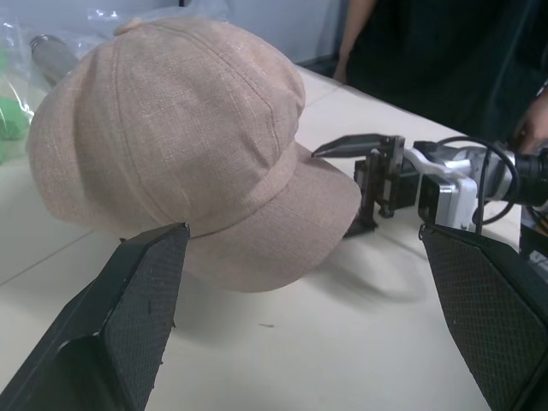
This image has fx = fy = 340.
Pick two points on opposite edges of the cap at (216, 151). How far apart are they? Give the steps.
Physical size ≈ 19.2 cm
Edge pixels: (58, 84), (356, 210)
Size in the image = sqrt((356 - 58)^2 + (210 - 84)^2) = 324 px
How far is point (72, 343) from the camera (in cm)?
5.4
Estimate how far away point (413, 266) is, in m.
0.361
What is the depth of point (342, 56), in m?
0.864
